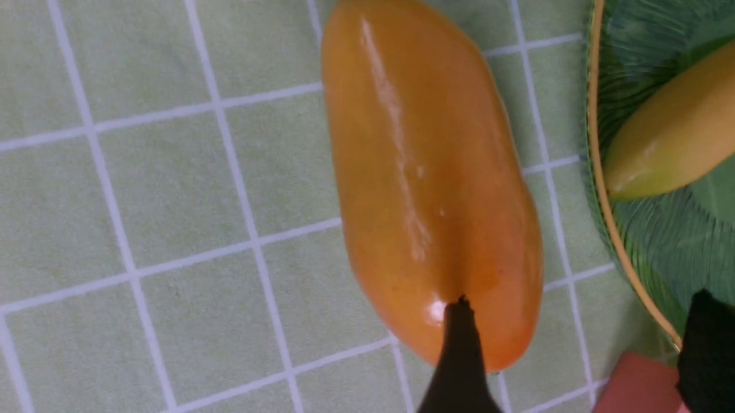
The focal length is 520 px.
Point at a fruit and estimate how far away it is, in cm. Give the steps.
Position in the image: (430, 189)
Opposite edges: (339, 197), (521, 172)
Size in pixels = sqrt((521 - 339)^2 + (197 - 172)^2) = 184 px
Real size: about 5.3 cm
Distance = focal length * real size / size in pixels = 520 * 5.3 / 184 = 15.0 cm
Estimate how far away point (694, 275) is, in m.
0.23
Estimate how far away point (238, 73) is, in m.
0.17
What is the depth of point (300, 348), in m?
0.18
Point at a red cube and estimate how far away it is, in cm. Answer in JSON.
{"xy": [632, 384], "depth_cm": 21.2}
